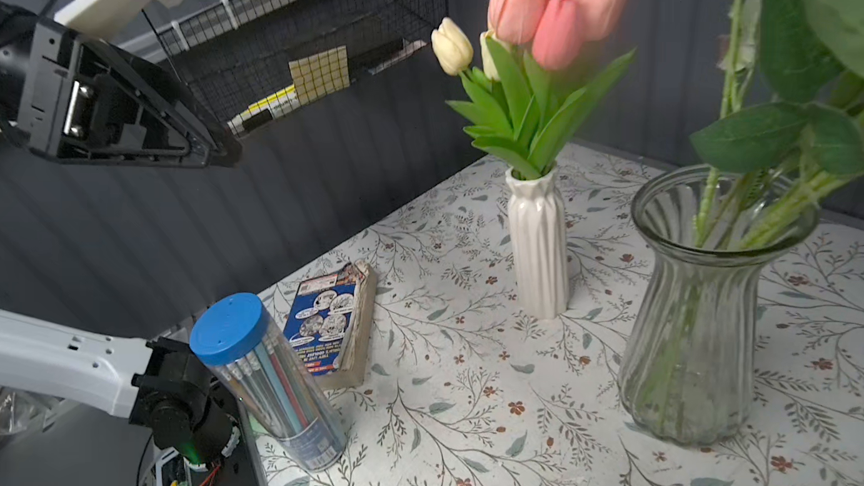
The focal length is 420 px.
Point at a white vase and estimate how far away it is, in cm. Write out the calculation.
Pixel: (534, 207)
Opposite edges: (511, 244), (566, 242)
Span in the image = sqrt((566 - 511)^2 + (244 - 242)^2) = 55 px
True span: about 5.7 cm
Depth = focal length * true span / span in the image = 420 * 5.7 / 55 = 43.5 cm
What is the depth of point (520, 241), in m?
0.456
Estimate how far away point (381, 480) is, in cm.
44.2
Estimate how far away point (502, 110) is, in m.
0.375
